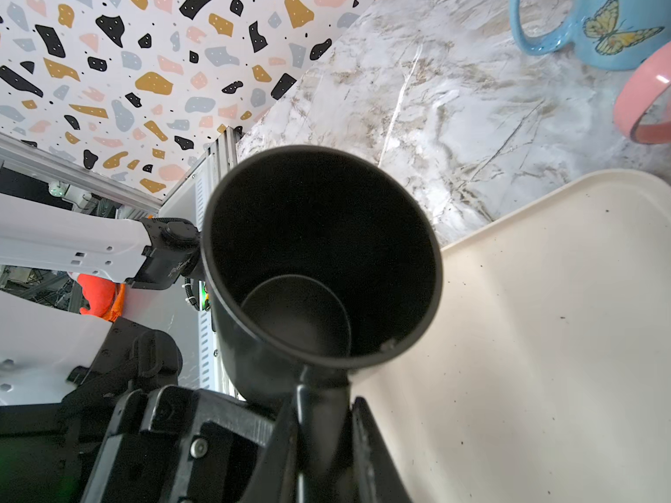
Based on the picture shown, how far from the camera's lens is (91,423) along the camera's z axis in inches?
7.84

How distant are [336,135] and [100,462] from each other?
409 mm

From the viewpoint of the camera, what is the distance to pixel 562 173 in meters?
0.259

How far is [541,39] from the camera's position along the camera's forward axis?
10.64 inches

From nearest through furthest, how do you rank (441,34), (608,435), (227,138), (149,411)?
(149,411) < (608,435) < (441,34) < (227,138)

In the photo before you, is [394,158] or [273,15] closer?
[394,158]

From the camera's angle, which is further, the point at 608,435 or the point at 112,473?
the point at 608,435

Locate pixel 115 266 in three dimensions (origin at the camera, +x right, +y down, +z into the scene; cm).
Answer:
(-26.6, 1.7, 34.5)

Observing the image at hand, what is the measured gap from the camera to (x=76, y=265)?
0.315 metres

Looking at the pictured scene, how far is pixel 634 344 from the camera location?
207 mm

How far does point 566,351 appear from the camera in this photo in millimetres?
225

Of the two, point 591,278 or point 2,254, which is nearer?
point 591,278

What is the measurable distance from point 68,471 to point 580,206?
388 mm

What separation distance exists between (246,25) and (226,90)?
121 millimetres

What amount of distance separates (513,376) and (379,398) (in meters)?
0.120

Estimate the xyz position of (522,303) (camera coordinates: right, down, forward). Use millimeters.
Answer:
(153, 40, 248)

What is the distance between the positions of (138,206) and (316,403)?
821 millimetres

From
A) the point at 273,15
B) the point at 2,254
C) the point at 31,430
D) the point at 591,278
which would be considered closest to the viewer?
the point at 31,430

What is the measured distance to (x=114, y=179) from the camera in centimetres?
66.7

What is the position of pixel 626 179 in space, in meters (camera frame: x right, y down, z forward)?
(0.216, -0.050, 0.227)

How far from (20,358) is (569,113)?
0.467 m

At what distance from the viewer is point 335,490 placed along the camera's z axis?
62 mm

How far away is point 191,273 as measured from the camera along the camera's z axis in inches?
17.32
